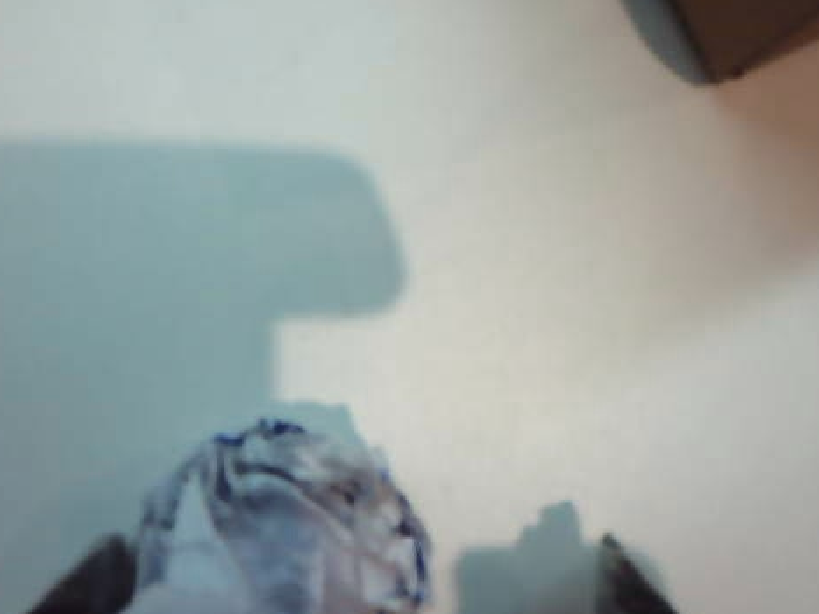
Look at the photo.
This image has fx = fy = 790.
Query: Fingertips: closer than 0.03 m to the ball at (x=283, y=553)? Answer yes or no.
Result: Yes.
